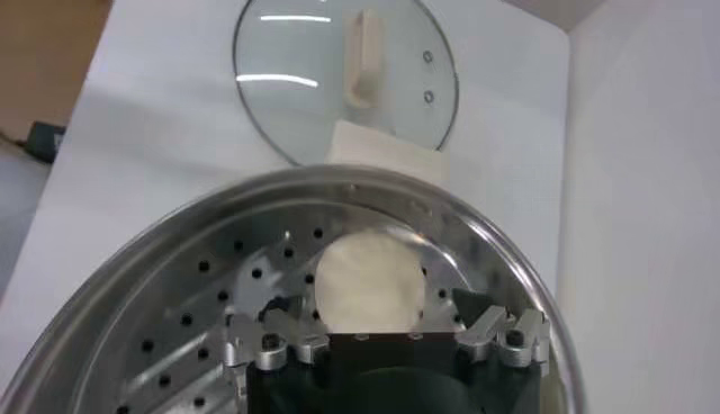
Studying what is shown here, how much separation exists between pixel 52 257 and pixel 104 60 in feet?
0.663

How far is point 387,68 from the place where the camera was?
47.1cm

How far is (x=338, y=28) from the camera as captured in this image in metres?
0.460

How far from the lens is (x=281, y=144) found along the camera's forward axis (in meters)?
0.415

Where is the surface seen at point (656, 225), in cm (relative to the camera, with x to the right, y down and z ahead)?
(33.1, 1.3, 41.3)

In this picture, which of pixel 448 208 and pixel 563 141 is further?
pixel 563 141

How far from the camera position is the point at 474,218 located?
24.4 cm

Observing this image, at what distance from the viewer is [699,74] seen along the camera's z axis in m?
0.408

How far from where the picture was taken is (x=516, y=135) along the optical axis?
20.49 inches

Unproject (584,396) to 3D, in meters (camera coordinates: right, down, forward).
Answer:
(0.138, 0.114, 0.229)

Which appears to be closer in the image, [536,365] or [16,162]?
[536,365]

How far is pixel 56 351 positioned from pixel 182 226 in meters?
0.095

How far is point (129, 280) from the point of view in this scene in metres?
0.216

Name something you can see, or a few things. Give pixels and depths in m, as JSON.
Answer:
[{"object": "tray", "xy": [192, 327], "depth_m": 0.228}]

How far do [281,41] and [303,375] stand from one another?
404 mm

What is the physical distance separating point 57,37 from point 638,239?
4.971 ft

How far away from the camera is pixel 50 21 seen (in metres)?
1.103

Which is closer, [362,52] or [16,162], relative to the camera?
[362,52]
